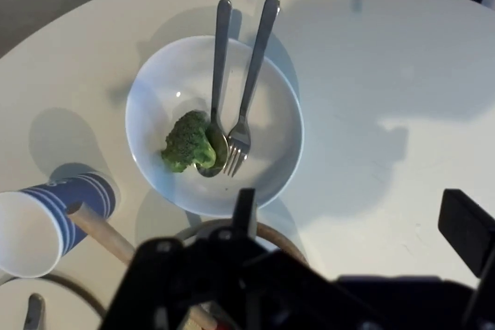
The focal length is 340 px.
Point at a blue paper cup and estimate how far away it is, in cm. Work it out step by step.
Position in the image: (30, 233)
Edges: (42, 184), (59, 258)
Span in the image = sqrt((59 - 42)**2 + (258 - 184)**2) = 76 px
Actual span ~ 7.6 cm
Depth = focal length * actual span / span in the image = 340 * 7.6 / 76 = 34.0 cm
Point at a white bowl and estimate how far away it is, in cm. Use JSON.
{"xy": [171, 88], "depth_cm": 37.7}
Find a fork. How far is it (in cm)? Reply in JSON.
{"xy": [240, 138], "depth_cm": 37.9}
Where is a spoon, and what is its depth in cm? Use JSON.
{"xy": [217, 138], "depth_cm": 37.3}
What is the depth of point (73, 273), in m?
0.475
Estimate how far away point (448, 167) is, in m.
0.366
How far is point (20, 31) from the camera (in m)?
1.205
